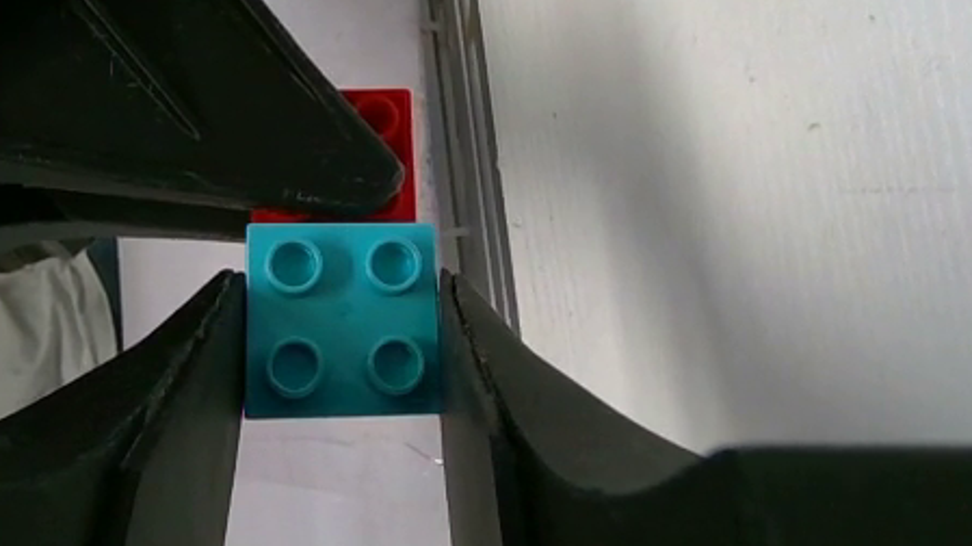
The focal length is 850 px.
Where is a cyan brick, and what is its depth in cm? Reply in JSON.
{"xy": [345, 315], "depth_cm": 13.7}
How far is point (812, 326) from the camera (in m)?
0.22
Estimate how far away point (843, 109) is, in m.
0.21
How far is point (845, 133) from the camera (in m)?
0.21
